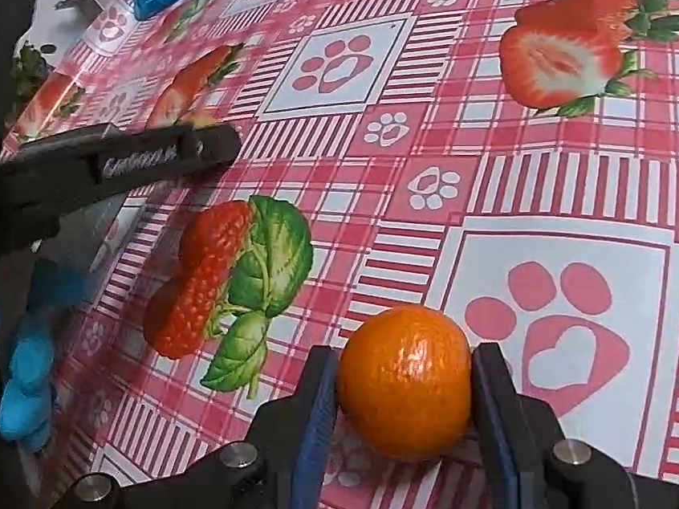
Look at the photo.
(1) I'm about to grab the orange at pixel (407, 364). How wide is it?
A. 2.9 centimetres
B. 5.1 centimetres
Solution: A.
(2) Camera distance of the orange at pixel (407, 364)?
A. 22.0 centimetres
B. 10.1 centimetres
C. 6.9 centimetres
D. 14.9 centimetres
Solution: B.
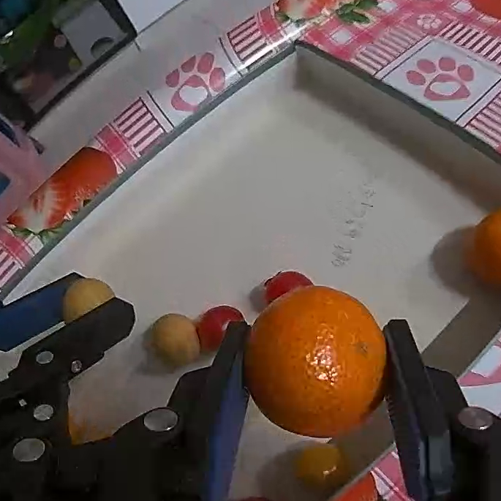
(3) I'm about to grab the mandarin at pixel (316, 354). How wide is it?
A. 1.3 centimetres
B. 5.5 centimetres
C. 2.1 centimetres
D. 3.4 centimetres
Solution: D.
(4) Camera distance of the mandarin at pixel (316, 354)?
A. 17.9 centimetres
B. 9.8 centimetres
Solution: B.
